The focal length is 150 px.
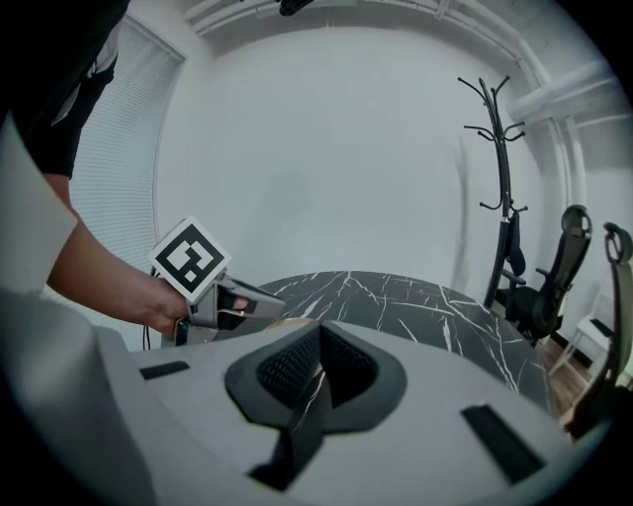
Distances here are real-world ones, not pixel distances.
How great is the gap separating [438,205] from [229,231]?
1.33 meters

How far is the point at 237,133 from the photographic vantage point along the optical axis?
29.58 inches

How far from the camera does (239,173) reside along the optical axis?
2.661ft

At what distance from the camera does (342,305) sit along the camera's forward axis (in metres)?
0.40

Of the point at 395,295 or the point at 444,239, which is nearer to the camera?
the point at 395,295

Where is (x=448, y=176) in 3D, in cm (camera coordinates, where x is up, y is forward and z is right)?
(45.1, 68.3, 77.2)

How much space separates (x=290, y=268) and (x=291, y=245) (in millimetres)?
144

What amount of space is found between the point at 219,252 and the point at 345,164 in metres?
0.82

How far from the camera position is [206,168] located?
812 millimetres

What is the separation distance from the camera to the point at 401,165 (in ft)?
2.35

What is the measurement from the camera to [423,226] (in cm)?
77.1

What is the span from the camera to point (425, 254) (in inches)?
31.50

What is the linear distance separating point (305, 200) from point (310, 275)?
437mm

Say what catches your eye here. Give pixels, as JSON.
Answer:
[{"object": "coat rack", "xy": [504, 188]}]

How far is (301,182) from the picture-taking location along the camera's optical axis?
79.7 centimetres

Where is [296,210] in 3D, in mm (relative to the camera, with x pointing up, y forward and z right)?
(228, 834, -144)

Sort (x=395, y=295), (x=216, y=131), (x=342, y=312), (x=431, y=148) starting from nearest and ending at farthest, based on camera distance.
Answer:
1. (x=342, y=312)
2. (x=395, y=295)
3. (x=431, y=148)
4. (x=216, y=131)

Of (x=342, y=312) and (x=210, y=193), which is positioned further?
(x=210, y=193)
